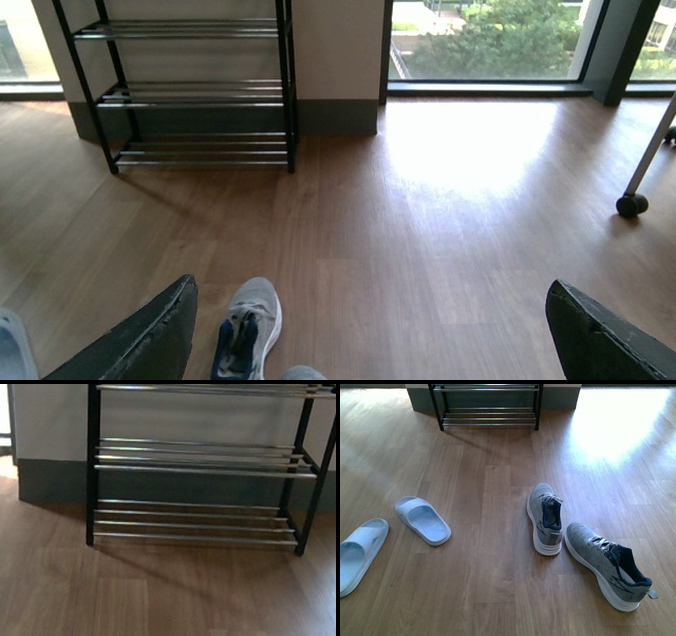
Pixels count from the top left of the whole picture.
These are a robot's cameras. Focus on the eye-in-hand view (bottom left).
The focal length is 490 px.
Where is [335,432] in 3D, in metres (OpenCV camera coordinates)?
(0.350, -0.158, 1.133)

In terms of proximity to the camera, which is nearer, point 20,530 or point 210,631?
point 210,631

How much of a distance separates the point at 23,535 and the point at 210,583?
457mm

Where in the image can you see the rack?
(199,413)

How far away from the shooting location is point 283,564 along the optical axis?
1124mm

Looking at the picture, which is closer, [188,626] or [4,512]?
[188,626]

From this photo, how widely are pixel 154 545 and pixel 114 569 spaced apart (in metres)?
0.153

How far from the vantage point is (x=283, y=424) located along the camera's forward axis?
1.364 metres

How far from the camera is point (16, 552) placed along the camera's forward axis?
1.076 m

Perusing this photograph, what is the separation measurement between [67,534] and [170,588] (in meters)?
0.321

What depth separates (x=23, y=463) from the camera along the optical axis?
1303 millimetres

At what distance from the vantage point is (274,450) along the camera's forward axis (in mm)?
1382

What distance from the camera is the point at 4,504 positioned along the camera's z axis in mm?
1301

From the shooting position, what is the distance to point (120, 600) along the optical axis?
3.089 ft

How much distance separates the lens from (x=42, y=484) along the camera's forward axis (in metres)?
1.326

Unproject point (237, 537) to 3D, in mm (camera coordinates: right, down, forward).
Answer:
(167, 70, 1236)

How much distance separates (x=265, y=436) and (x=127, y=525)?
0.436 meters
